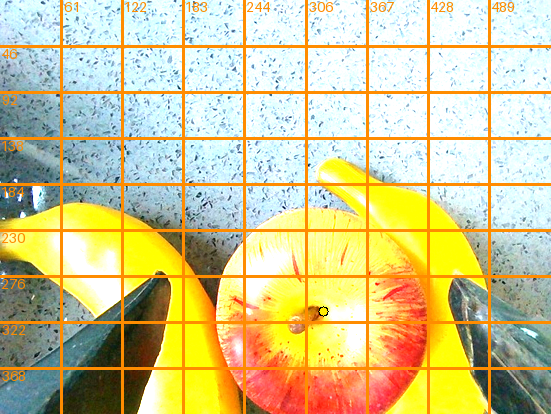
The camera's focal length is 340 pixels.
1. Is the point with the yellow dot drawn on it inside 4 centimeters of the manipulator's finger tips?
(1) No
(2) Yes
(2) Yes
